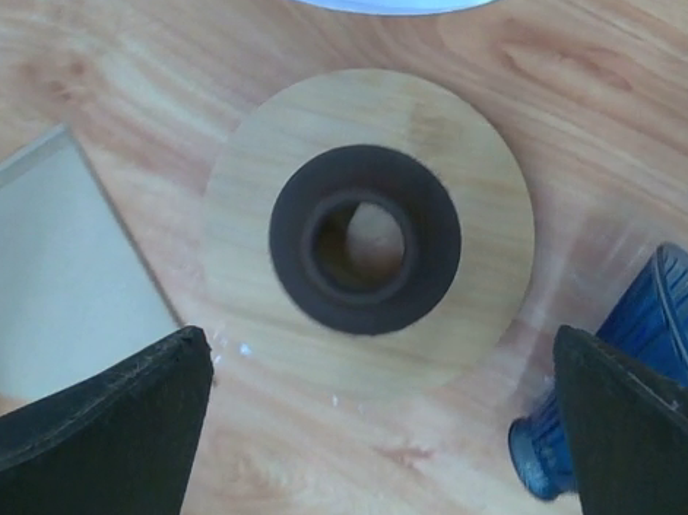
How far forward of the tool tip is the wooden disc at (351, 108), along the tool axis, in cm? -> 9.9
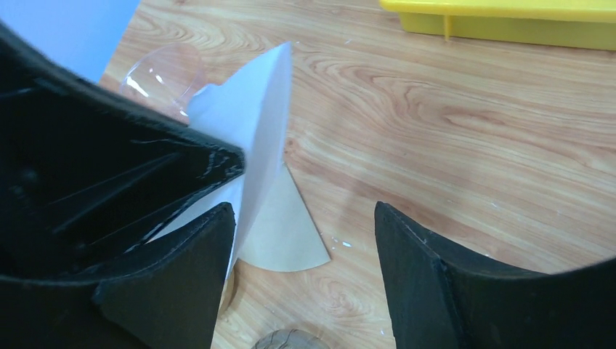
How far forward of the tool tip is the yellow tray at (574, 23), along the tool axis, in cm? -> 14.5
